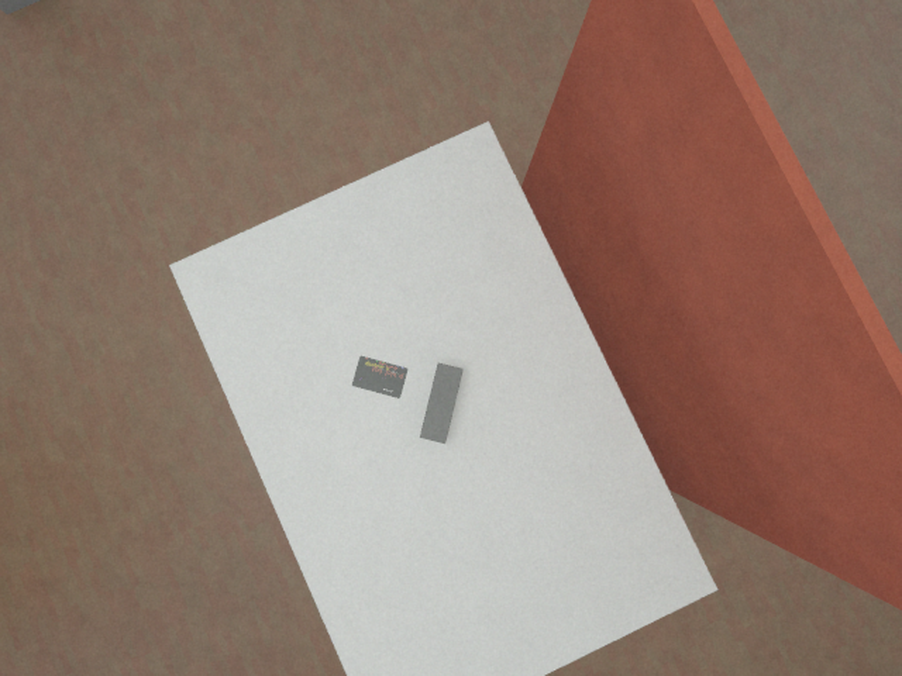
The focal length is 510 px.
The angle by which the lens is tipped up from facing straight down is 4°.
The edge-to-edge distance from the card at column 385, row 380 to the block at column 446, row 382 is 1.9 in.
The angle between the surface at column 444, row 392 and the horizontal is 0°.
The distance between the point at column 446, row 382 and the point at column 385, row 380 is 4.3 in.
